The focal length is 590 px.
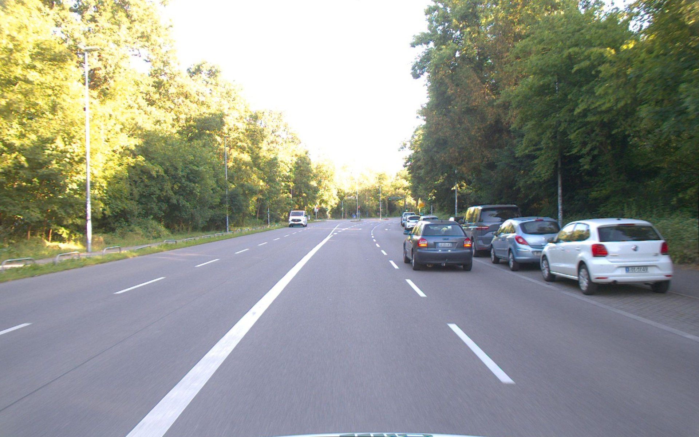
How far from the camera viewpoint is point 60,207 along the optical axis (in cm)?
2676

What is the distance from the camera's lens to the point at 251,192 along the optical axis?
193 feet

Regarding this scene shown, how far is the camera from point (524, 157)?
26.9 meters

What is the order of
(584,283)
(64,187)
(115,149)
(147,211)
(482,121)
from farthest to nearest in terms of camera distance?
(147,211), (482,121), (115,149), (64,187), (584,283)

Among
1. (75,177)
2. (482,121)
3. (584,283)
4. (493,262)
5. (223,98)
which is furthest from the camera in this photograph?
(223,98)

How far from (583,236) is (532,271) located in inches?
178

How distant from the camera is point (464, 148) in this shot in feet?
112

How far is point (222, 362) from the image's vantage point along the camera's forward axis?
6163 millimetres

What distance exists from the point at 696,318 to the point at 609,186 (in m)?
14.6

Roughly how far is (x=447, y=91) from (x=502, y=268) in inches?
907

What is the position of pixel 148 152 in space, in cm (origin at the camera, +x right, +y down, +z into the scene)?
(-1414, -406, 4024)

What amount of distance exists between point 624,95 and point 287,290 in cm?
1182

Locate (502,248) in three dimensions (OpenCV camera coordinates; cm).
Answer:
(459, 100, 1833)

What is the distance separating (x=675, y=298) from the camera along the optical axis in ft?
35.9

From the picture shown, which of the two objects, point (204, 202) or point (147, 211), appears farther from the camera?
point (204, 202)

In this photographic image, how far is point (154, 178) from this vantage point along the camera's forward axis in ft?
131

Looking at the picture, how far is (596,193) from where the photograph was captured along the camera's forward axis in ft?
74.5

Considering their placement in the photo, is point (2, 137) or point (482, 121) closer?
point (2, 137)

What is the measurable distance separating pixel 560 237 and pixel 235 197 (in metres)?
44.6

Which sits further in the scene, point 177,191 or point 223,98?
point 223,98

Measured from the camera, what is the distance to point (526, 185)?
30.0 m

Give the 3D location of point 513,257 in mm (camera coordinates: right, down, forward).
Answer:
(4576, 1162, 17013)

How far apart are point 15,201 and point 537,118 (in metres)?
22.7
